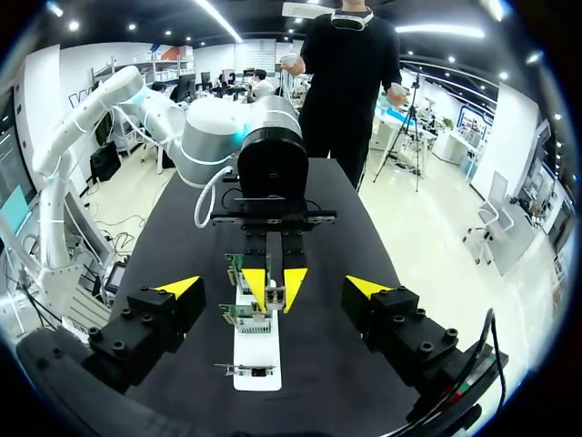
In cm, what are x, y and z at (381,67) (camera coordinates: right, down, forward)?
(46.3, -66.4, 60.0)

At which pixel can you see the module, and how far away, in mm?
(275,295), 138 mm

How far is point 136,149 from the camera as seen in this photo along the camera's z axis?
2.810m

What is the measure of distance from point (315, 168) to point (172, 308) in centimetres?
69.7

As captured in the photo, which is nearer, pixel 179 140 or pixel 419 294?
pixel 179 140

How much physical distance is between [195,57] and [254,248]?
6101 millimetres

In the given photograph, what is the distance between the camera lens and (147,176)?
210.9 centimetres

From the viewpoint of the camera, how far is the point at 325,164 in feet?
2.437

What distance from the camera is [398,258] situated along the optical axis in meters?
1.345

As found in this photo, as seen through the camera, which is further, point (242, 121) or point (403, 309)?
point (242, 121)

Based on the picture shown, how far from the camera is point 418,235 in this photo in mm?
1520

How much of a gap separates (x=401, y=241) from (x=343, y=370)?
1.575 meters

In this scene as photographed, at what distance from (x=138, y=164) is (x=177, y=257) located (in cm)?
291.5

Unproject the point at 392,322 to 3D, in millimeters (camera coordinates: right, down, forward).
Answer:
(46, 46, 60)

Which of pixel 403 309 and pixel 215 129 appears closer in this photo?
pixel 403 309

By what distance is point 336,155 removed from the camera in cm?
92.7

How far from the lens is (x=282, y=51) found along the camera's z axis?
149.13 inches

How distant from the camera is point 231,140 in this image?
0.306 meters
